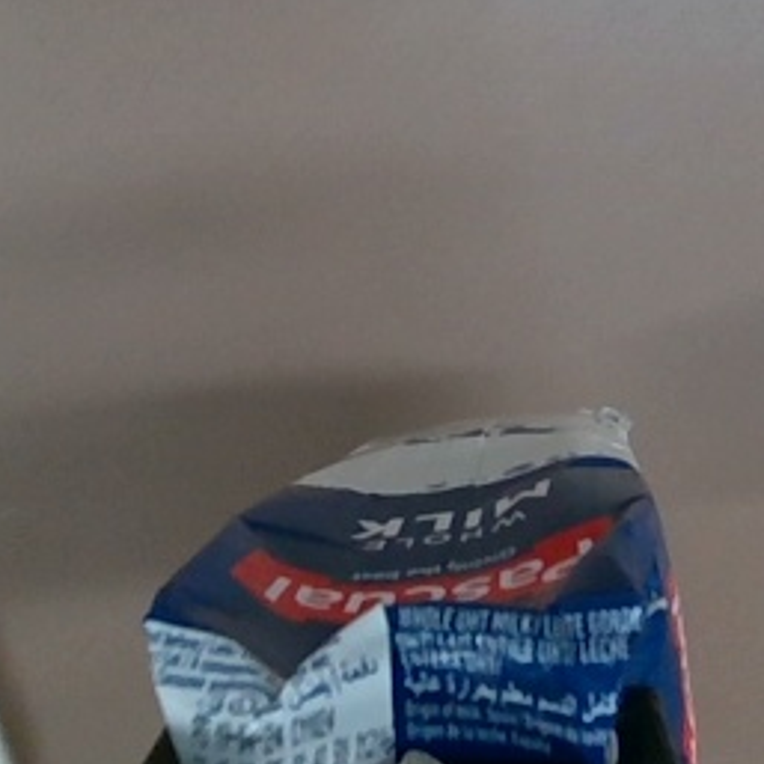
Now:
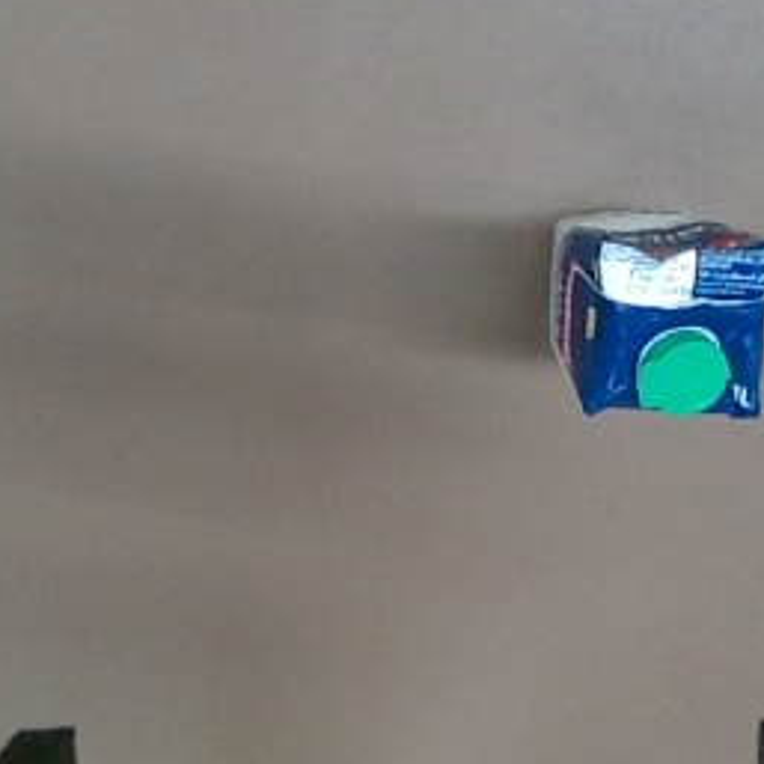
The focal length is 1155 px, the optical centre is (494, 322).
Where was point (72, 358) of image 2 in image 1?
hidden
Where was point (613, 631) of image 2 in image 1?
out of view
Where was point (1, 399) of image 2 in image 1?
out of view
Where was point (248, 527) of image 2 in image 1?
out of view
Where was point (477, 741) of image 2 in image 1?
out of view
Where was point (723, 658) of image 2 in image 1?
out of view
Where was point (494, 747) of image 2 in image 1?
out of view
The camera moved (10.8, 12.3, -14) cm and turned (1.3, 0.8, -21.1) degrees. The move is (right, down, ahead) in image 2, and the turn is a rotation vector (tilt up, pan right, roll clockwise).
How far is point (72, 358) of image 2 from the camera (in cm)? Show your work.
In image 1: hidden, so can't triangulate
Estimated depth ≈ 62.9 cm
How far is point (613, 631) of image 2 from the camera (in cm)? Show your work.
In image 1: out of view, so can't triangulate
Estimated depth ≈ 65.6 cm
